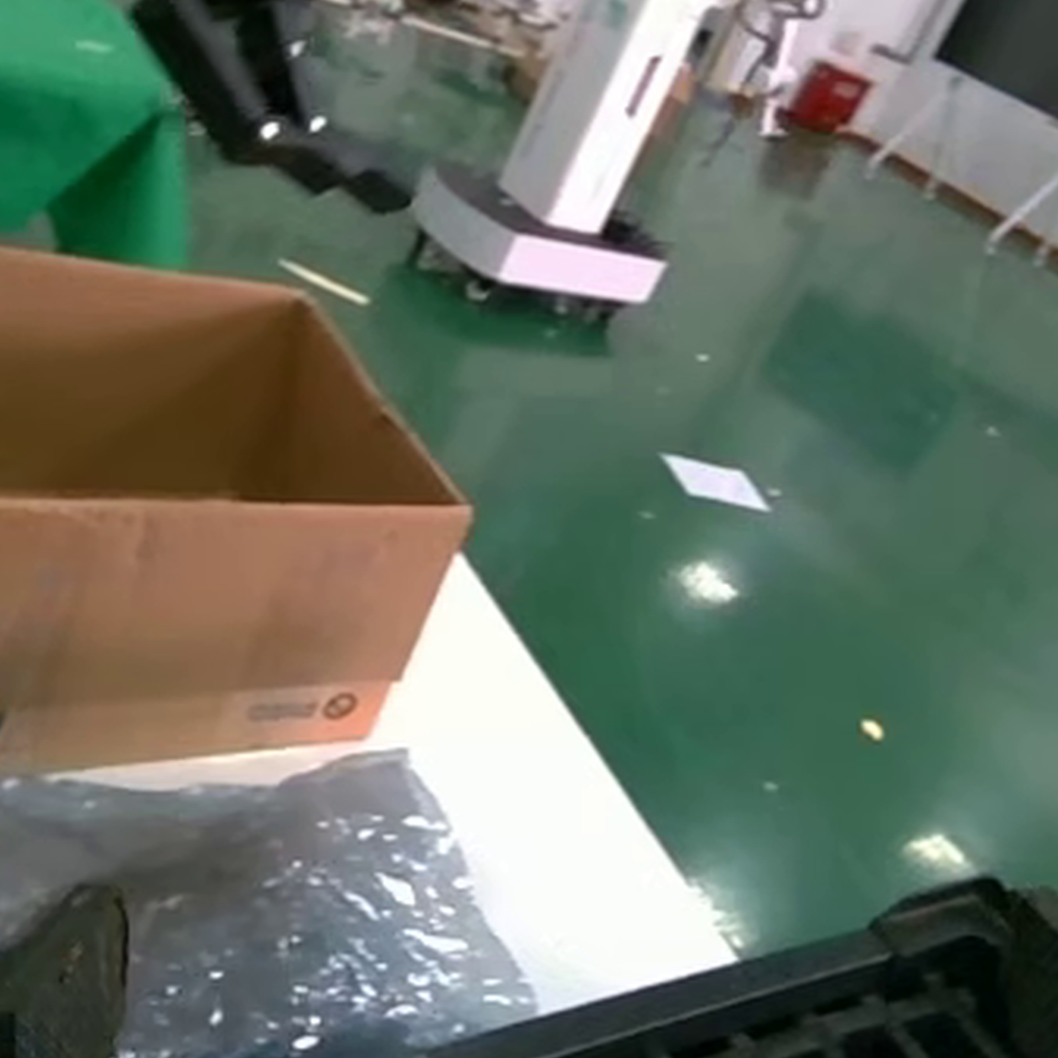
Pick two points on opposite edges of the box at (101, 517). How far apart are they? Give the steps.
Physical size ≈ 28.5 cm
Endpoints: (78, 263), (123, 760)
Size in pixels = √((123 − 78)² + (760 − 263)²) = 499 px
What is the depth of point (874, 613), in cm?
277.5
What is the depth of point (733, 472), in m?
3.138
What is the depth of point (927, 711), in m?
2.504
